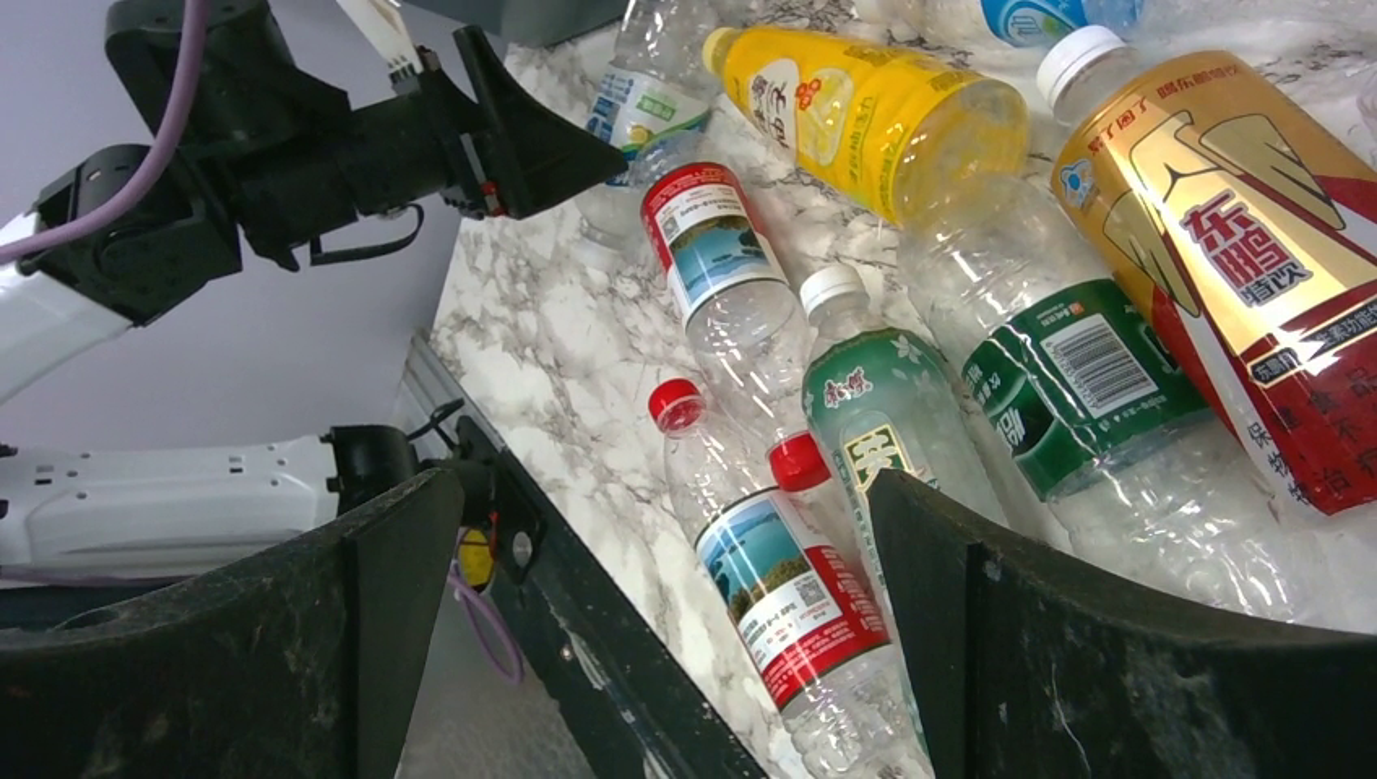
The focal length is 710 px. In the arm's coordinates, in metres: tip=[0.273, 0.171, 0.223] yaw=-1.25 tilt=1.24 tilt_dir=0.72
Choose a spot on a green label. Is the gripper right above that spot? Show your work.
Green label: at (1077, 385)
Spot straight below the gripper: (1062, 498)
Offset right in the picture ≈ 0.033 m
Offset up in the picture ≈ 0.033 m
Picture right, in the arm's axes = (cos(yaw), sin(yaw)) = (cos(-1.25), sin(-1.25)) = (0.315, -0.949)
Picture up, in the arm's axes = (-sin(yaw), cos(yaw)) = (0.949, 0.315)
Move = offset right × picture right + offset up × picture up = 0.033 × (0.315, -0.949) + 0.033 × (0.949, 0.315) = (0.042, -0.021) m
Target = tip + move = (0.273, 0.171) + (0.042, -0.021) = (0.315, 0.150) m
Length of the move = √(0.042² + (-0.021)²) = 0.047 m
Lined up (within 0.02 m)? 0.047 ≥ 0.02, so no
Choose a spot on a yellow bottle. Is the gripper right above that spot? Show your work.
Yellow bottle: at (892, 122)
Spot straight below the gripper: (1062, 498)
Offset right in the picture ≈ -0.020 m
Offset up in the picture ≈ 0.148 m
Picture right, in the arm's axes = (cos(yaw), sin(yaw)) = (cos(-1.25), sin(-1.25)) = (0.315, -0.949)
Picture up, in the arm's axes = (-sin(yaw), cos(yaw)) = (0.949, 0.315)
Move = offset right × picture right + offset up × picture up = -0.020 × (0.315, -0.949) + 0.148 × (0.949, 0.315) = (0.134, 0.066) m
Target = tip + move = (0.273, 0.171) + (0.134, 0.066) = (0.407, 0.237) m
Length of the move = √(0.134² + 0.066²) = 0.149 m
Lined up (within 0.02 m)? 0.149 ≥ 0.02, so no
